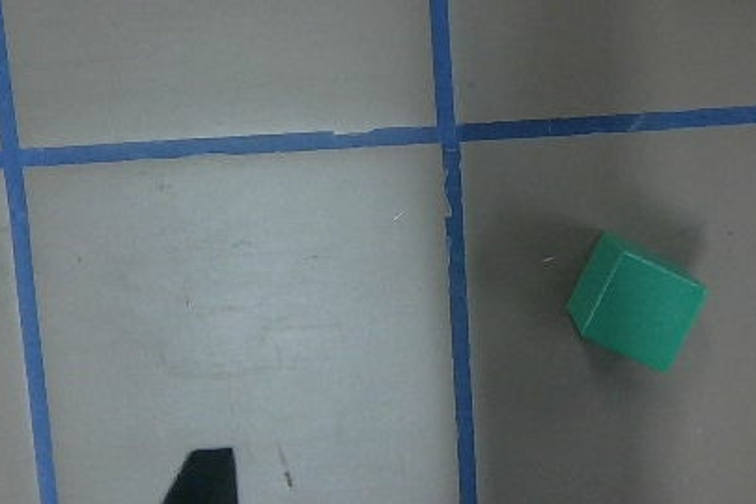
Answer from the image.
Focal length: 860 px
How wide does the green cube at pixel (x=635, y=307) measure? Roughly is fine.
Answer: 0.06 metres
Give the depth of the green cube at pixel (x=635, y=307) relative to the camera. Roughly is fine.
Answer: 0.44 metres
